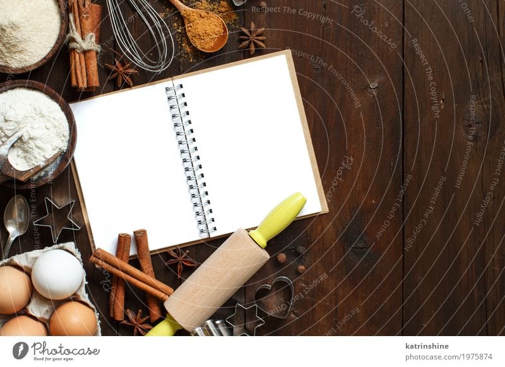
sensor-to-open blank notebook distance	65.0 centimetres
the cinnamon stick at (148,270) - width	1.0 centimetres
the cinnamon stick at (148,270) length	8.2 centimetres
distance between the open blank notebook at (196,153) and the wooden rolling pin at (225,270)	11.0 centimetres
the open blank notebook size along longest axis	21.3 centimetres
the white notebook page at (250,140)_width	9.7 centimetres
